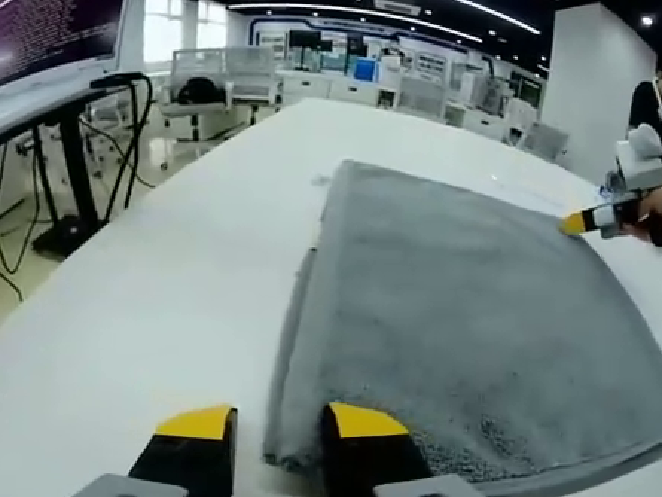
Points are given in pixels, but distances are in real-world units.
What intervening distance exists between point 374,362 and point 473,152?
680mm

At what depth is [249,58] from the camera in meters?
2.32

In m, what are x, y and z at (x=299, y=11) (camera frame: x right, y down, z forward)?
(-0.492, -5.078, 5.332)

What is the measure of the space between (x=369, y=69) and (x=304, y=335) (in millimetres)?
3531

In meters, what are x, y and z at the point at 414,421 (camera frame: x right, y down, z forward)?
(0.039, 0.076, 0.123)

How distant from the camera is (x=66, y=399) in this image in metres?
0.10

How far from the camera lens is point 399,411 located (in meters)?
0.13

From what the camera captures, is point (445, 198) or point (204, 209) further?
point (445, 198)

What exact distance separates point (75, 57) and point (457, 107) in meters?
2.85

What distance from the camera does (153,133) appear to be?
10.167ft

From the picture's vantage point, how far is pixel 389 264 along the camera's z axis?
0.23 meters

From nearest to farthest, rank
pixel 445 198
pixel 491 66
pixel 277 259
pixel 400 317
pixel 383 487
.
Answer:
pixel 383 487
pixel 400 317
pixel 277 259
pixel 445 198
pixel 491 66

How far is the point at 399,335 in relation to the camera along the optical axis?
172 millimetres

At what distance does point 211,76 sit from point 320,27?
463.3 cm

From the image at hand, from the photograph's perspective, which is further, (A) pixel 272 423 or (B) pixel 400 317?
(B) pixel 400 317

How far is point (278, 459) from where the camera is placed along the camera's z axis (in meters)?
0.10

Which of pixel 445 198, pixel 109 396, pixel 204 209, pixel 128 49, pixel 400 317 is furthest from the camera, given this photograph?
pixel 128 49

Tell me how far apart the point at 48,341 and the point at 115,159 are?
9.939 feet

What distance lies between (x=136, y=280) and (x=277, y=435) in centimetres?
13.5

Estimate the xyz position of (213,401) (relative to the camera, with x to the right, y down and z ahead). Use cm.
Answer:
(-5.2, 6.8, 12.3)

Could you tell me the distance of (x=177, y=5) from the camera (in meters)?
3.88

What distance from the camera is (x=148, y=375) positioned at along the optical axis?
0.12m

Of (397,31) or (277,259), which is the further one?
(397,31)
